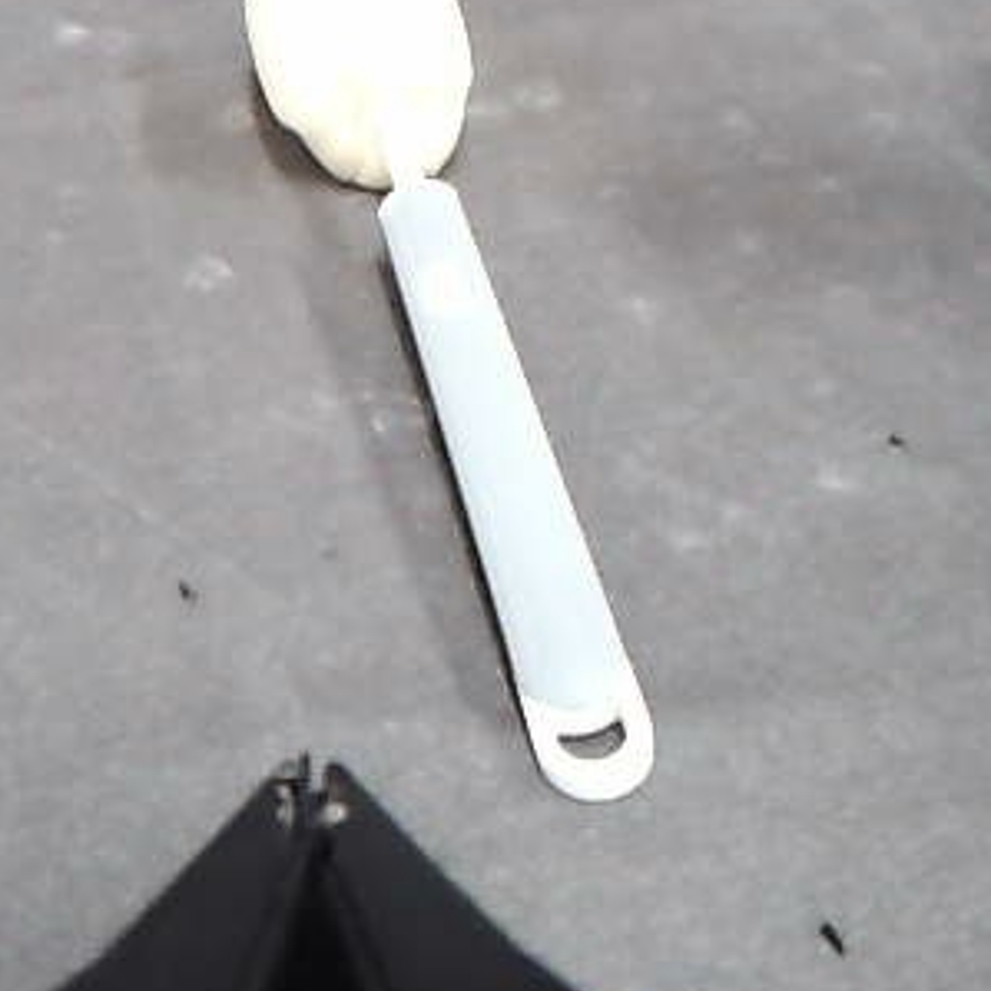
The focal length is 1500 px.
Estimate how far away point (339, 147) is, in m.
0.38
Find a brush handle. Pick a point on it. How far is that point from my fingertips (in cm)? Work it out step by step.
Where the fingertips would meet: pixel (322, 874), depth ≈ 12.3 cm
Brush handle: pixel (575, 684), depth ≈ 24.1 cm
Ahead = object depth − fingertip depth = 24.1 − 12.3 = 11.8 cm
Right of the fingertips ≈ 4.2 cm
Down from the fingertips ≈ -0.2 cm
Total distance = √(ahead² + right² + down²) = √(11.8² + 4.2² + (-0.2)²) = 12.5 cm
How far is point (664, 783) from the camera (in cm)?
23.8
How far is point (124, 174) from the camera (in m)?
0.40
